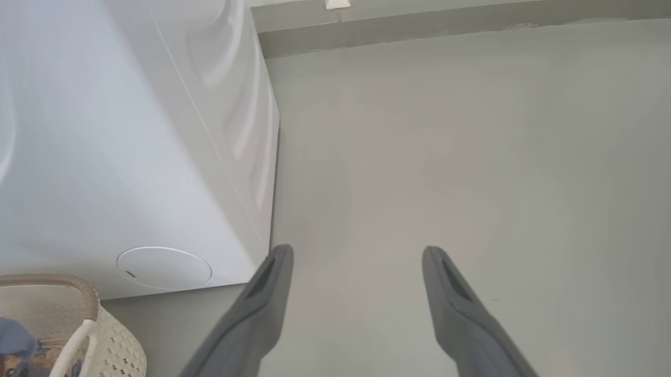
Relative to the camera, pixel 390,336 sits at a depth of 14.7 inches.
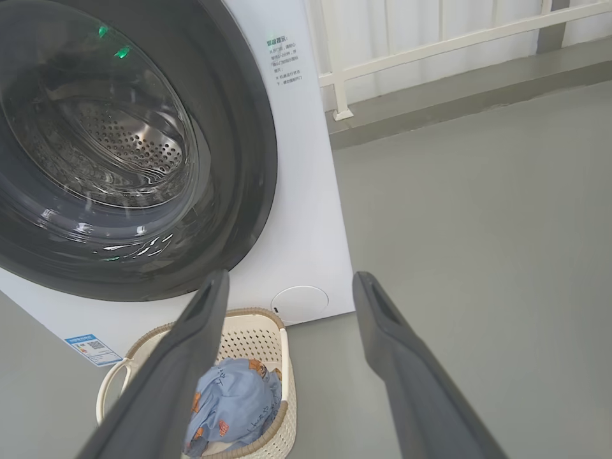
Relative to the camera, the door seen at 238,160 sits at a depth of 13.3 inches.
